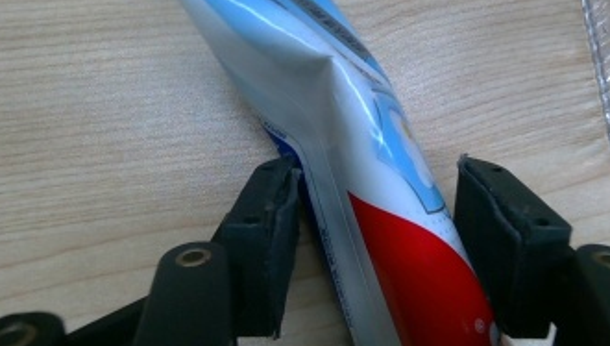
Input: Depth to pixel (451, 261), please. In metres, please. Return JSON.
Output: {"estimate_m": 0.069}
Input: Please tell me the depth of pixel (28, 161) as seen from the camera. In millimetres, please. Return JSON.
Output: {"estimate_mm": 116}
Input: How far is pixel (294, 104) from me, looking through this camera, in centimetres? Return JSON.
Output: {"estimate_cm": 8.4}
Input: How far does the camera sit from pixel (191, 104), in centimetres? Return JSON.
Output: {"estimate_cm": 11.8}
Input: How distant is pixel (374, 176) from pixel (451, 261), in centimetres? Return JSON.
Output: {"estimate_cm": 2.0}
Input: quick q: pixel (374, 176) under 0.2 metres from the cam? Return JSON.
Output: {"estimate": true}
